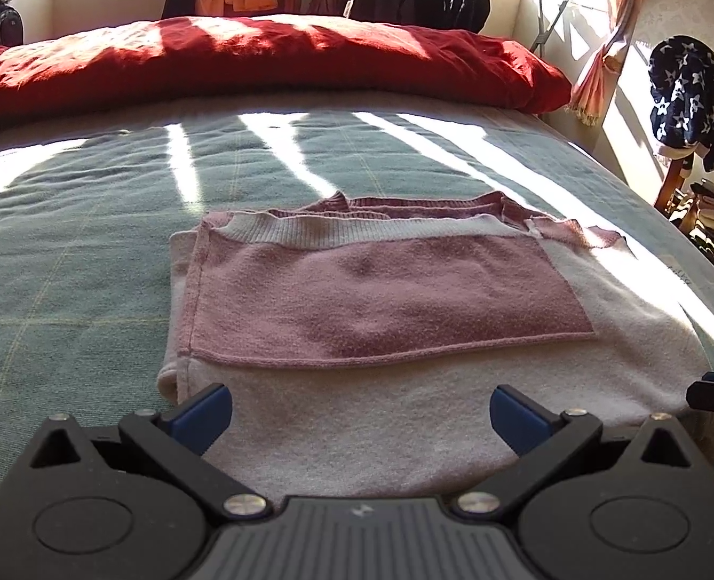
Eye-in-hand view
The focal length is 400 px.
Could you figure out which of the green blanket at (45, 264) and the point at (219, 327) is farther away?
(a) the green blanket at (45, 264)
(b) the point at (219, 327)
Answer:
a
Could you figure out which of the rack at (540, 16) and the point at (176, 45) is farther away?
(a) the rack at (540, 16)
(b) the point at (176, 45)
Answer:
a
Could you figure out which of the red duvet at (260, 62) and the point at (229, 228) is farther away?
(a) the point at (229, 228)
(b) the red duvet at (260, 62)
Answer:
b
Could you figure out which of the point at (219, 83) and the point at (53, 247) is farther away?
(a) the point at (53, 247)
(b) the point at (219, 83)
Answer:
b
